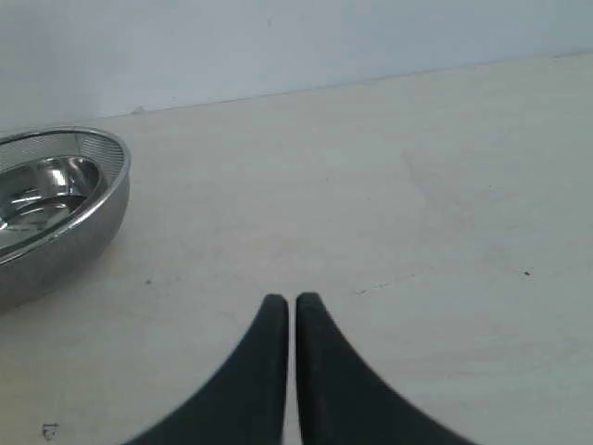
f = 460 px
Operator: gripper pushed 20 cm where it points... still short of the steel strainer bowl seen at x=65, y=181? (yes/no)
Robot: yes
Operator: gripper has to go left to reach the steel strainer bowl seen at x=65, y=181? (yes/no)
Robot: yes
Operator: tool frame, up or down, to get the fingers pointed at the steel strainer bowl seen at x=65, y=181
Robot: down
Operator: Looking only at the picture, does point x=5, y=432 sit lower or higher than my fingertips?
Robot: lower
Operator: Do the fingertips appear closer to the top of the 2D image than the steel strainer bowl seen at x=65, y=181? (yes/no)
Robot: no
